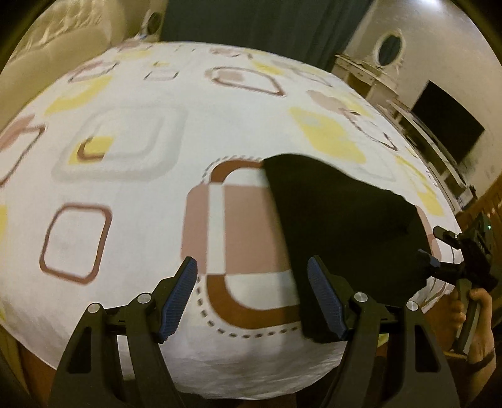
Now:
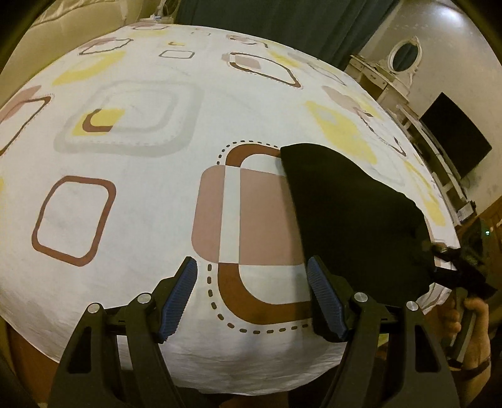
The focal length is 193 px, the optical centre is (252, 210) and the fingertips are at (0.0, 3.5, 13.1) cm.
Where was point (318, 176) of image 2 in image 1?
[299, 184]
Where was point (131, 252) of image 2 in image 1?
[128, 269]
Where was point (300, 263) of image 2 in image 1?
[286, 270]
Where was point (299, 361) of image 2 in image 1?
[295, 363]
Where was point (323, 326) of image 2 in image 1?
[318, 328]
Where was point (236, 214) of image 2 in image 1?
[221, 228]
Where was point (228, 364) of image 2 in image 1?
[223, 367]
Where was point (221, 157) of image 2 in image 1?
[205, 175]
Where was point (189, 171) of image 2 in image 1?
[177, 191]
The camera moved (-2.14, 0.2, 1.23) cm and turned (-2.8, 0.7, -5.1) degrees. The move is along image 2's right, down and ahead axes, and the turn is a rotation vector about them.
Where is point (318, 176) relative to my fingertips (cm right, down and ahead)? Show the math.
Same point in image 1: (299, 184)
Lens distortion: too large to triangulate
Depth by eye ≈ 23.3 cm
Right of the camera ≈ 8.3 cm
Down from the camera ≈ -4.3 cm
From the fingertips = (right, down, depth) - fingertips = (8.3, -4.3, 23.3) - (0.0, 3.5, 13.1) = (8.3, -7.8, 10.2) cm
If I closed now, would that point be between the fingertips? no
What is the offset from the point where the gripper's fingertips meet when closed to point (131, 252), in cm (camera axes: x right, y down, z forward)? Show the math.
Same point in image 1: (128, 269)
Lens distortion: too large to triangulate
Depth by eye ≈ 14.6 cm
Right of the camera ≈ -10.9 cm
Down from the camera ≈ 3.7 cm
From the fingertips = (right, down, depth) - fingertips = (-10.9, 3.7, 14.6) - (0.0, 3.5, 13.1) = (-10.9, 0.2, 1.5) cm
If I closed now, would that point be between the fingertips? no
